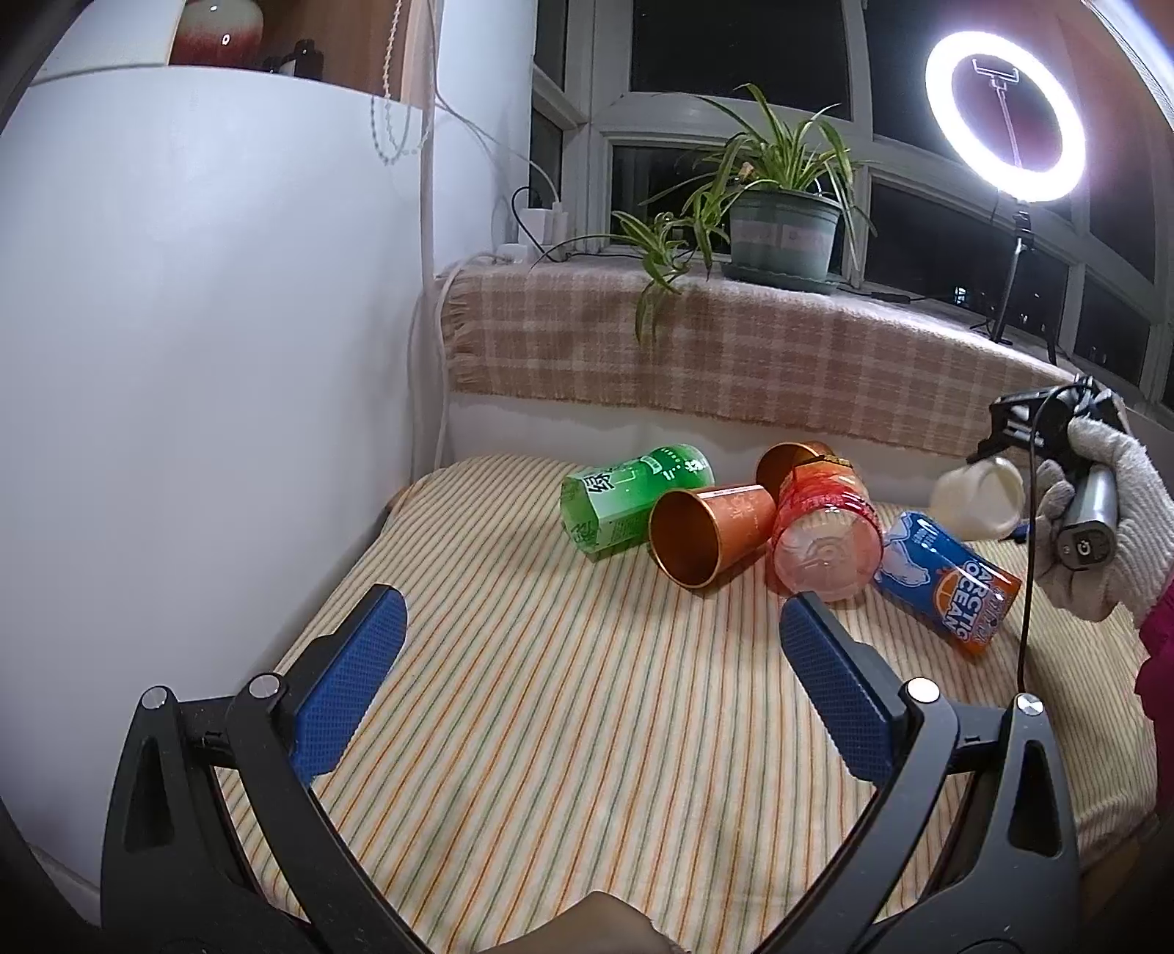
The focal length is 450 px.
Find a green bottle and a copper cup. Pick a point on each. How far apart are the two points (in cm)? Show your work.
Green bottle: at (605, 505), depth ≈ 32.1 cm
Copper cup: at (698, 531), depth ≈ 34.2 cm
Offset in the image plane ≈ 7.7 cm
Depth offset = 34.2 - 32.1 = 2.1 cm
Straight-line distance = √(offset in the image plane² + depth offset²) = √(7.7² + 2.1²) = 8.0 cm
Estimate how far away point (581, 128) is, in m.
0.900
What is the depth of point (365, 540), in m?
0.408
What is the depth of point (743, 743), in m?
0.203
